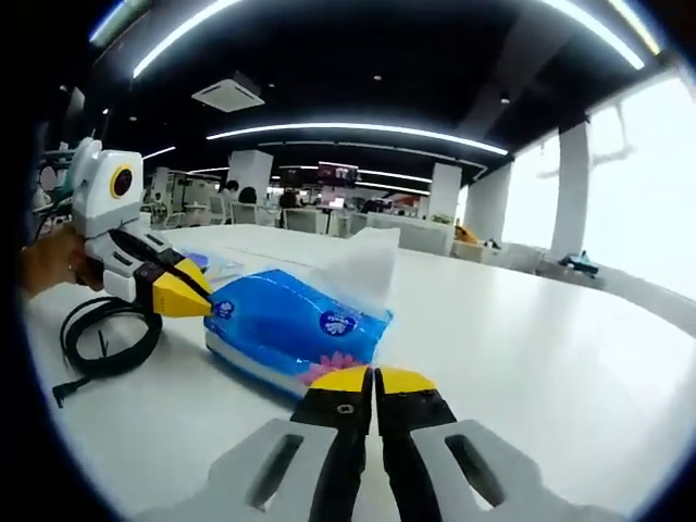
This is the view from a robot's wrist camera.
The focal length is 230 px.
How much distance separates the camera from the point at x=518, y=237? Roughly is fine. 305 centimeters
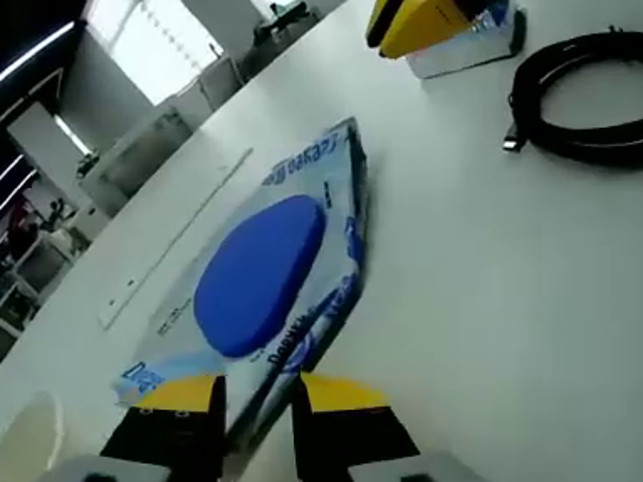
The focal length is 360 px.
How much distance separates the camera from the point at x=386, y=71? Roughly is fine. 47 centimeters
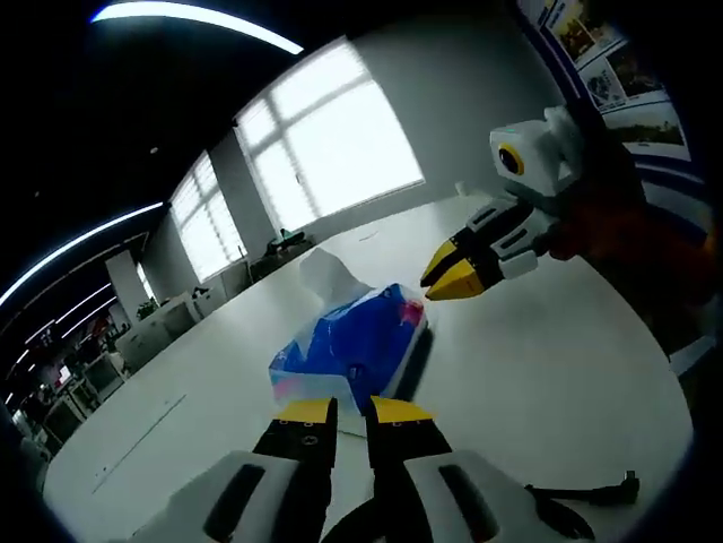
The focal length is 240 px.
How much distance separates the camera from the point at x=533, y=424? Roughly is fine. 10 centimeters
